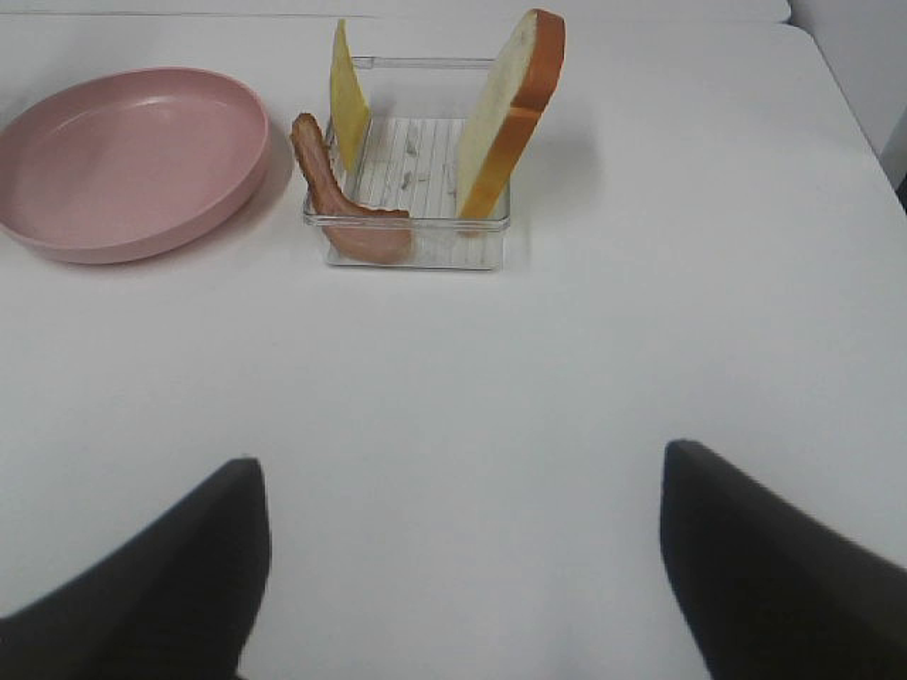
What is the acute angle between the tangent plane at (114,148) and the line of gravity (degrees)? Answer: 89
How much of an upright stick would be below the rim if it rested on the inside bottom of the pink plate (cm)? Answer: 2.3
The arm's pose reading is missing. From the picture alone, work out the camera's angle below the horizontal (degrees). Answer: 53
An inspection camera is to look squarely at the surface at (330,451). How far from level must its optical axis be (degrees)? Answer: 90
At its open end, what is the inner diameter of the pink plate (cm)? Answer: 19.6
